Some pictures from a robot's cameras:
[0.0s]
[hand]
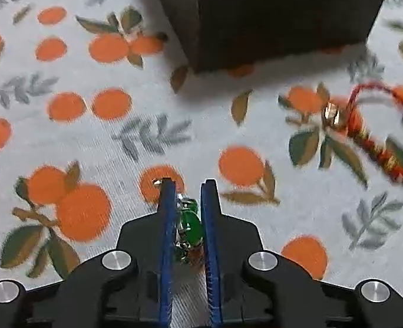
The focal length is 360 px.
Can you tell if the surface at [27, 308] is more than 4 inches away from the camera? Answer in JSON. {"answer": false}
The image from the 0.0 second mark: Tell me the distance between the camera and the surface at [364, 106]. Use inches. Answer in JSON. {"answer_in": 7.5}
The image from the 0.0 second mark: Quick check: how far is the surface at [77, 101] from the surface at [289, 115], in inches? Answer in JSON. {"answer_in": 4.4}
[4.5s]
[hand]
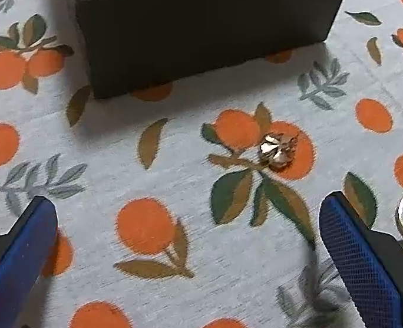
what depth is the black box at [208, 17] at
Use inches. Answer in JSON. {"answer_in": 5.3}
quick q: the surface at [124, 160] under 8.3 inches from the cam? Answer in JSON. {"answer": true}
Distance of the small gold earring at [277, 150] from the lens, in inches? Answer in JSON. {"answer_in": 5.7}
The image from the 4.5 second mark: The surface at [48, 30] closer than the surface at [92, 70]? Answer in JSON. {"answer": false}
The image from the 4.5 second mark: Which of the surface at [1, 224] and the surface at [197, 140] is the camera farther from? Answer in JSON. {"answer": "surface at [197, 140]"}
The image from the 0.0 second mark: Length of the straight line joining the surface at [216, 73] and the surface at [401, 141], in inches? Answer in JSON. {"answer_in": 4.4}
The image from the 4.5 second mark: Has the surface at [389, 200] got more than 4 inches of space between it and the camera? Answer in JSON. {"answer": true}
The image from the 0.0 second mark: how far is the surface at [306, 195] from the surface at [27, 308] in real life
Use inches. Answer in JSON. {"answer_in": 5.0}
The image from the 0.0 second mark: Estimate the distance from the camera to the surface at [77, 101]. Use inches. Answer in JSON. {"answer_in": 7.2}
